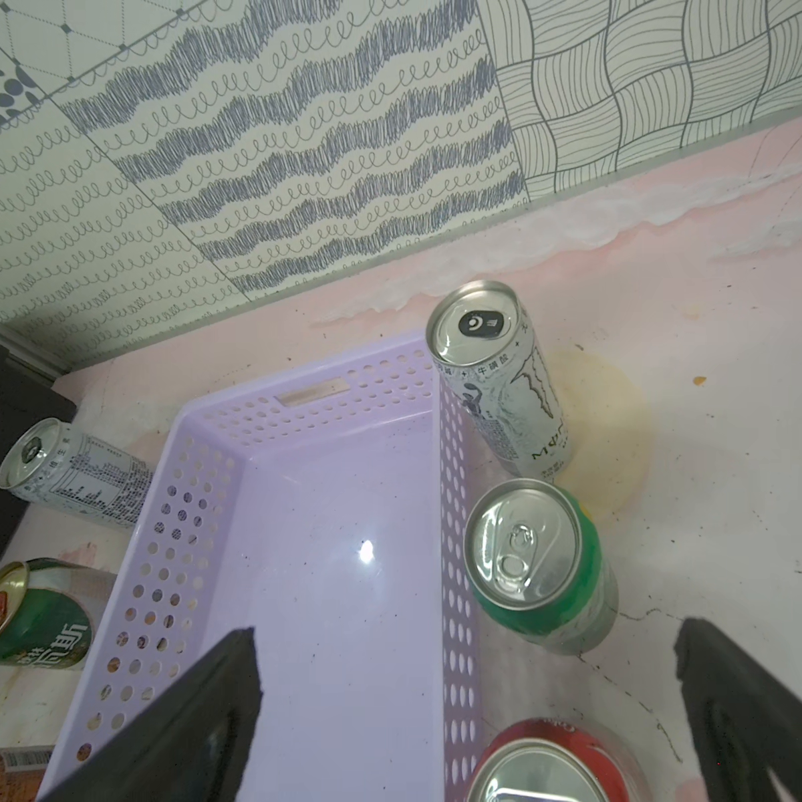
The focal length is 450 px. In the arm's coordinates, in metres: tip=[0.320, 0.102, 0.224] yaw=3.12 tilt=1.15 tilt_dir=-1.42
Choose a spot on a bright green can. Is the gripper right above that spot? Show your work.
Bright green can: at (539, 563)
Spot straight below the gripper: (596, 719)
Error right in the picture ~ -0.002 m
Error up in the picture ~ 0.047 m
Picture right, in the arm's axes = (cos(yaw), sin(yaw)) = (cos(3.12), sin(3.12)) = (-1.000, 0.022)
Picture up, in the arm's axes = (-sin(yaw), cos(yaw)) = (-0.022, -1.000)
Move = error right * picture right + error up * picture up = -0.002 * (-1.000, 0.022) + 0.047 * (-0.022, -1.000) = (0.001, -0.047) m
Goal = tip + move = (0.320, 0.102) + (0.001, -0.047) = (0.321, 0.055) m
Length of the move = sqrt(0.001**2 + (-0.047)**2) = 0.047 m
Lined up (within 0.02 m)? 0.047 >= 0.02, so no
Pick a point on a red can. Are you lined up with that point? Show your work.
Red can: at (552, 763)
Spot straight below the gripper: (596, 719)
Error right in the picture ~ -0.004 m
Error up in the picture ~ -0.018 m
Picture right, in the arm's axes = (cos(yaw), sin(yaw)) = (cos(3.12), sin(3.12)) = (-1.000, 0.022)
Picture up, in the arm's axes = (-sin(yaw), cos(yaw)) = (-0.022, -1.000)
Move = error right * picture right + error up * picture up = -0.004 * (-1.000, 0.022) + (-0.018) * (-0.022, -1.000) = (0.004, 0.018) m
Goal = tip + move = (0.320, 0.102) + (0.004, 0.018) = (0.324, 0.120) m
Length of the move = sqrt(0.004**2 + 0.018**2) = 0.018 m
Lined up (within 0.02 m)? 0.018 < 0.02, so yes
